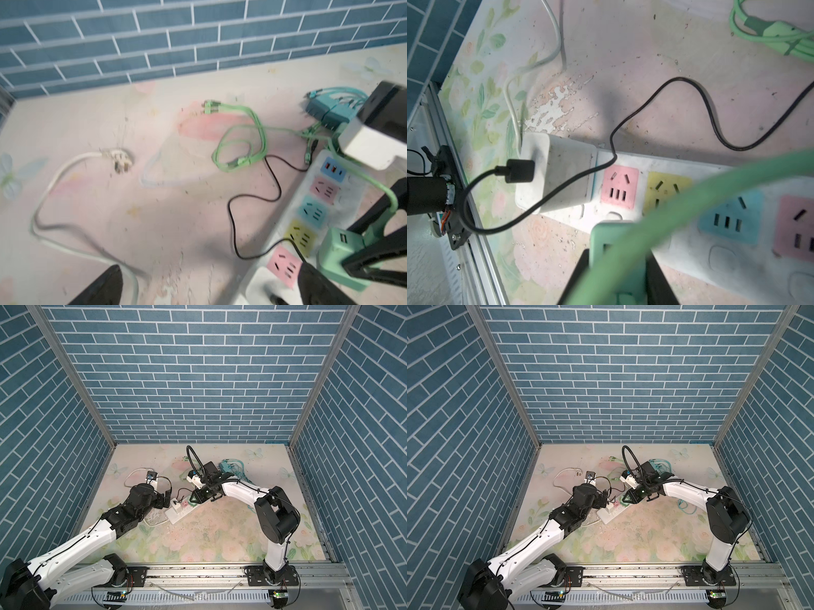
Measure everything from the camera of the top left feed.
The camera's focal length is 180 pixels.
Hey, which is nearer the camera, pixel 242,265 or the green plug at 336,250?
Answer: The closer one is the green plug at 336,250.
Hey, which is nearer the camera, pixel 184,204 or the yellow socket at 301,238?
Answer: The closer one is the yellow socket at 301,238.
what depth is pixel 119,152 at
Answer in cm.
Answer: It's roughly 32.8 cm from the lens.
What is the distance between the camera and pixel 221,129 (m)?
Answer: About 0.382 m.
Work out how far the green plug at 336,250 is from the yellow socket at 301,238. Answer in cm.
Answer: About 7.5 cm.
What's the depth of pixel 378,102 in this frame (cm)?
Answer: Somewhere near 11.0 cm.
